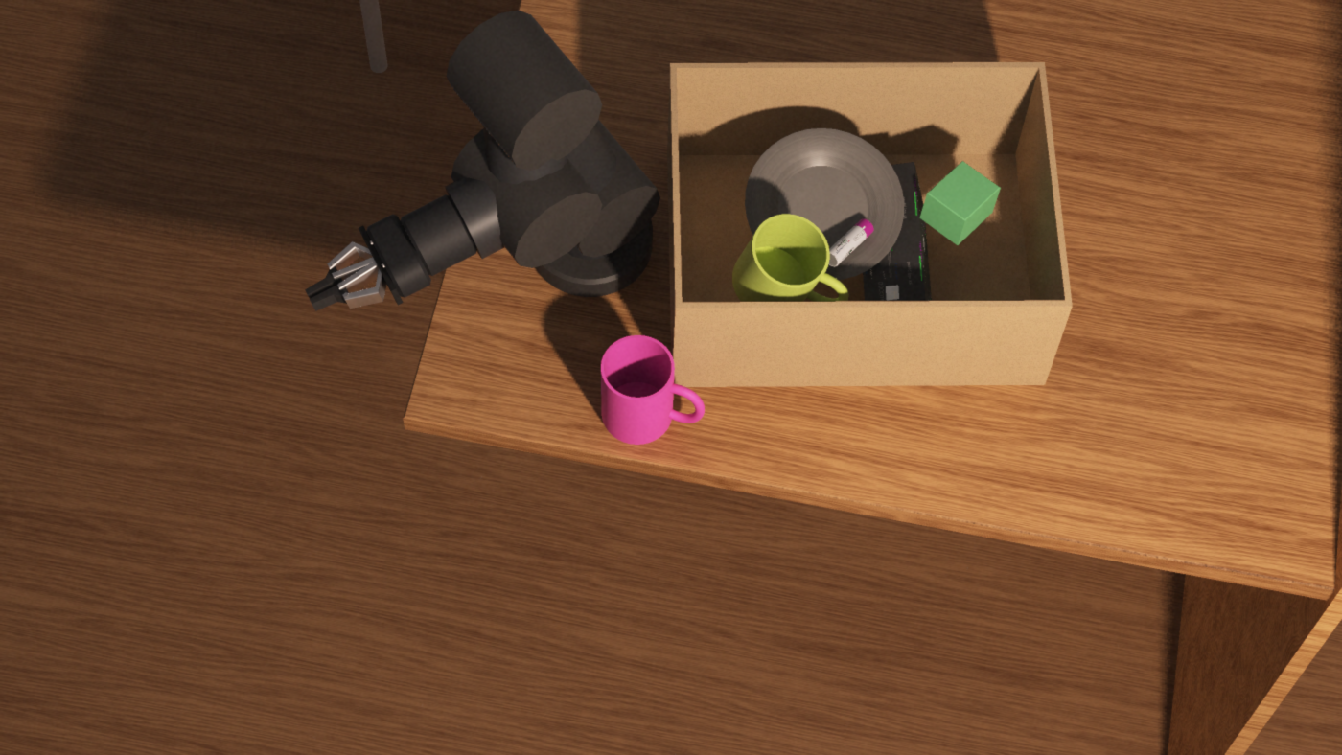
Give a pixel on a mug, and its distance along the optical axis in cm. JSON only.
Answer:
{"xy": [785, 263], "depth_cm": 243.2}

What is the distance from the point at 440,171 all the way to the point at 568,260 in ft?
3.867

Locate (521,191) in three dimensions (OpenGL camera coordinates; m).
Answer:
(-0.144, 0.180, -2.251)

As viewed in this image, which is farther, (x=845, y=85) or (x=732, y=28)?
(x=732, y=28)

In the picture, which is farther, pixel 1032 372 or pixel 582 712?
pixel 582 712

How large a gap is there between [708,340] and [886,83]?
355mm

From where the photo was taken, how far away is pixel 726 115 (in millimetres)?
2555

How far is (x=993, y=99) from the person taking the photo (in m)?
2.536

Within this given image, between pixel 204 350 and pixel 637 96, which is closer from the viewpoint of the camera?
pixel 637 96

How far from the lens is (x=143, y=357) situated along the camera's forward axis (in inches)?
137.24

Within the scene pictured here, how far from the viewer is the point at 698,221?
2.582m

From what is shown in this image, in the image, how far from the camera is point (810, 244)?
239.4 centimetres

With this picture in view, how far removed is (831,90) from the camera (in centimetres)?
251.7

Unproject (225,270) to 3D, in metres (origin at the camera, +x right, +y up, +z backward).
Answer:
(-0.680, 0.163, -3.560)

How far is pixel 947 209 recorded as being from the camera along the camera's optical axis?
243.8 cm

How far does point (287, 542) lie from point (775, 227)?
1.230 m

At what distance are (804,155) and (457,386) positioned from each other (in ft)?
1.456

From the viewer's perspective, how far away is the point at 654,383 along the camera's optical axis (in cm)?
247.7
